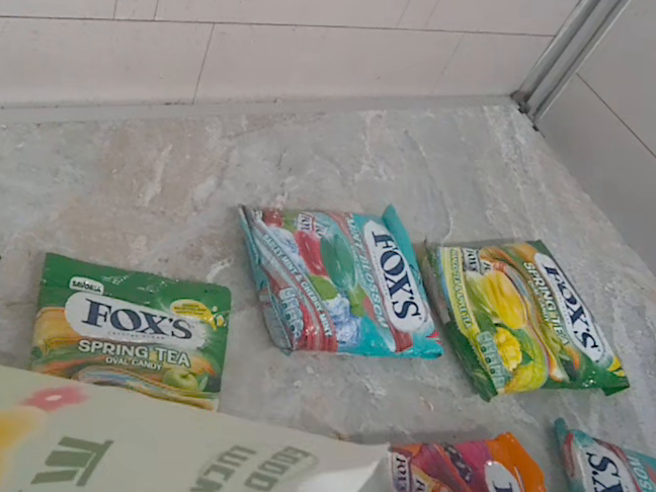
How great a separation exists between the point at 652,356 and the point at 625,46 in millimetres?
344

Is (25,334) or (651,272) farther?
(651,272)

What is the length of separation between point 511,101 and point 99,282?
637 millimetres

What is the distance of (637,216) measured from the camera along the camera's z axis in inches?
33.03

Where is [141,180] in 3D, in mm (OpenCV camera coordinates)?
(-161, -52, 552)

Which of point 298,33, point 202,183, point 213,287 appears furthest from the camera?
point 298,33

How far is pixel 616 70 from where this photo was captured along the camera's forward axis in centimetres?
83.7

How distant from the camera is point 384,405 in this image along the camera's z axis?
523 millimetres

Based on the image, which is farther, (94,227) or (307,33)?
(307,33)

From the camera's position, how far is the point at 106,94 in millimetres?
613

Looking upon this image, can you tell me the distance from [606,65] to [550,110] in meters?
0.09

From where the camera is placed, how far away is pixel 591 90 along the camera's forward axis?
0.86 metres

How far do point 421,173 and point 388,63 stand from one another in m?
0.14

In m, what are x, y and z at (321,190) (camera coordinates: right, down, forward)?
(-0.012, -0.049, 0.633)

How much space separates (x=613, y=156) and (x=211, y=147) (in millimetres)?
501

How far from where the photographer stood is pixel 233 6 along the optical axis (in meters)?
0.61

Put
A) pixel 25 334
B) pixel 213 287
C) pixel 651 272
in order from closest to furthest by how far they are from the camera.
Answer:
pixel 25 334
pixel 213 287
pixel 651 272

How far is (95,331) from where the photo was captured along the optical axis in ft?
1.44

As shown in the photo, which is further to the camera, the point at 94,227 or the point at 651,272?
the point at 651,272

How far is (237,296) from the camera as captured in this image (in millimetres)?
526

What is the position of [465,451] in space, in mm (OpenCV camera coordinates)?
(87, 128, 496)

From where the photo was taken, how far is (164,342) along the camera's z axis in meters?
0.45

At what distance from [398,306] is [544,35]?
18.02 inches
